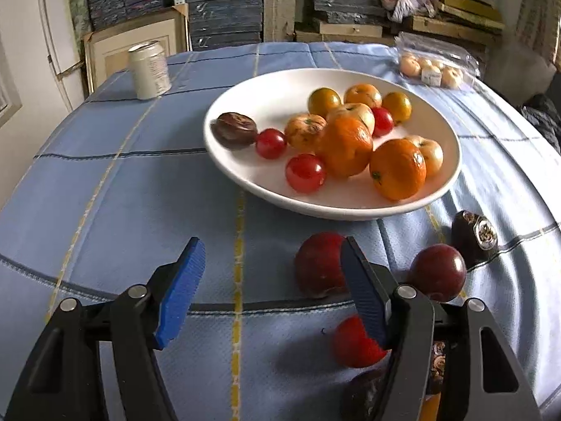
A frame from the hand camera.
If a wiper moved rightward across the whole photo, which would it pass later, the dark fruit located at 437,274 or the tomato located at 305,173? the dark fruit
Using screen coordinates where y increases downward, is the dy needed to move a cursor from the dark fruit located at 437,274 to the tomato located at 305,173 positive or negative? negative
Taking image rows numbered from the top, is the row of the tomato located at 305,173 minus the row of the dark fruit located at 437,274 positive or negative? negative
